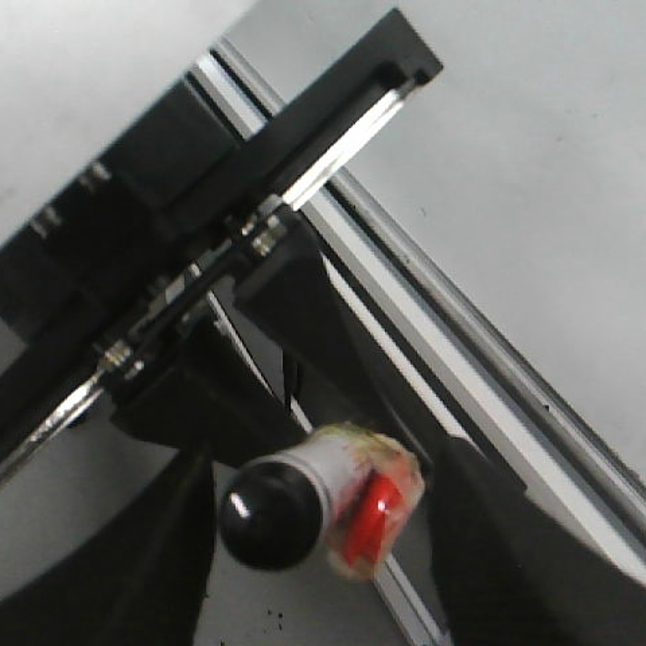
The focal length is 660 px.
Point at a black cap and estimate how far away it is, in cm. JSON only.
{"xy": [271, 514], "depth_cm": 9.1}
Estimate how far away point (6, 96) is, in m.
0.07
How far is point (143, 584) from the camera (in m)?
0.07
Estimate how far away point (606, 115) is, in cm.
25.5
